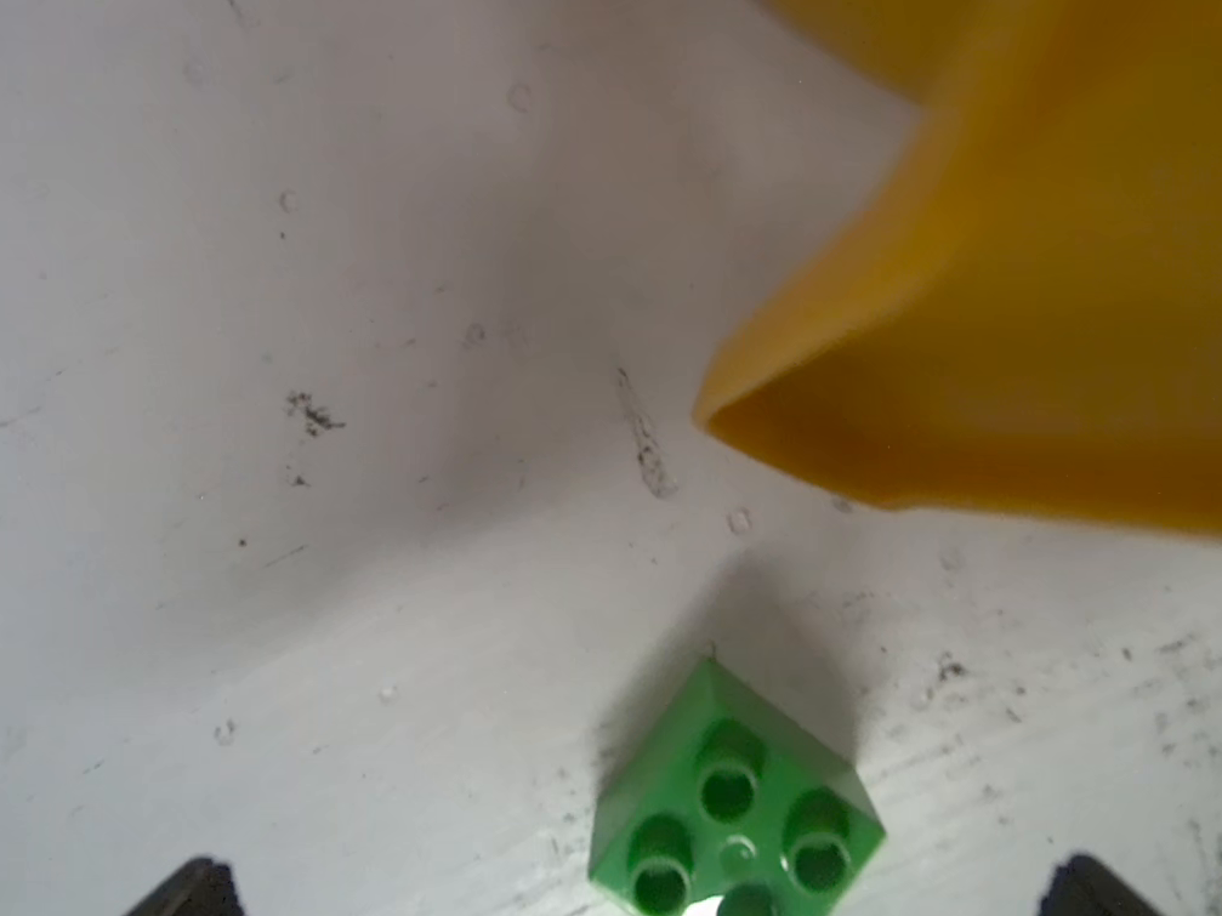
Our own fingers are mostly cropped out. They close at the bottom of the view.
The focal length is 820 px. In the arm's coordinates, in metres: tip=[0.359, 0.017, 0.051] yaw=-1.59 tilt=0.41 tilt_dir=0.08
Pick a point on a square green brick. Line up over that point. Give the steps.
Square green brick: pixel (733, 825)
Where the gripper would land: (653, 803)
Gap right in the image ≈ 0.011 m
Gap up in the image ≈ -0.002 m
Image right, in the arm's axes = (cos(yaw), sin(yaw)) = (cos(-1.59), sin(-1.59)) = (-0.019, -1.000)
Image up, in the arm's axes = (-sin(yaw), cos(yaw)) = (1.000, -0.019)
Move = gap right · image right + gap up · image up = 0.011 · (-0.019, -1.000) + (-0.002) · (1.000, -0.019) = (-0.002, -0.011) m
Goal = tip + move = (0.359, 0.017) + (-0.002, -0.011) = (0.357, 0.006) m
Length of the move = √((-0.002)² + (-0.011)²) = 0.011 m
Lined up to begin with (within 0.02 m)? 0.011 < 0.02, so yes
